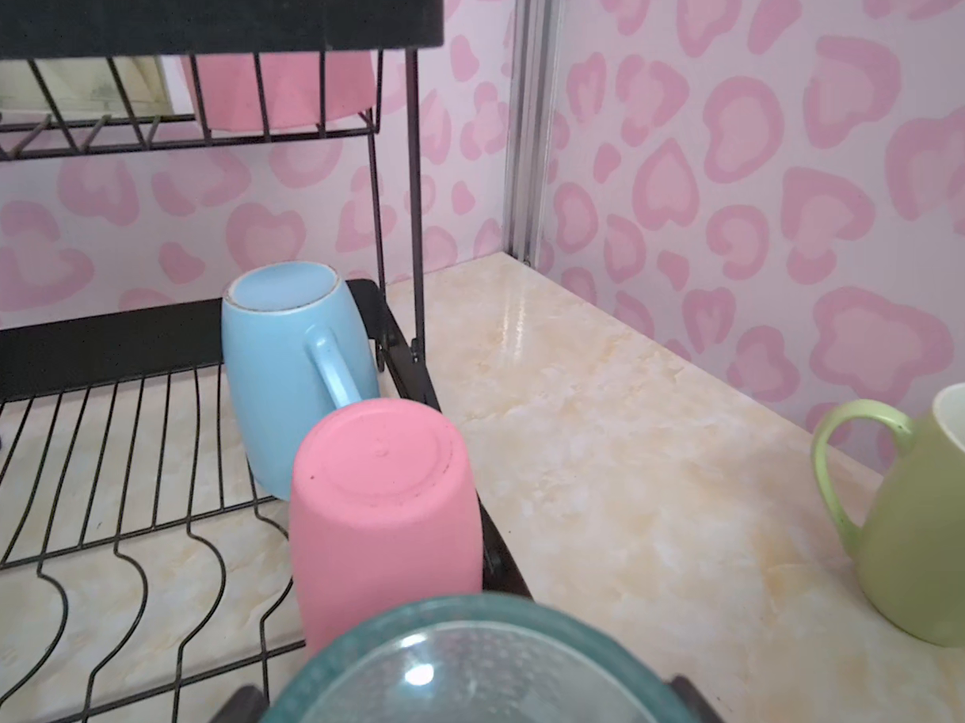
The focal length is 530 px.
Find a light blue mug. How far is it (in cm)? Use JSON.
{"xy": [297, 355], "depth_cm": 25.0}
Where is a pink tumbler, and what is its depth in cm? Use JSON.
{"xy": [382, 486], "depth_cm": 16.8}
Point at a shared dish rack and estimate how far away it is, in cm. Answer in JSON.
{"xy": [49, 473], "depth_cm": 32.4}
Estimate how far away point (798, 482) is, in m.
0.35
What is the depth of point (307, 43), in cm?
14.2
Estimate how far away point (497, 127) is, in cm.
58.1
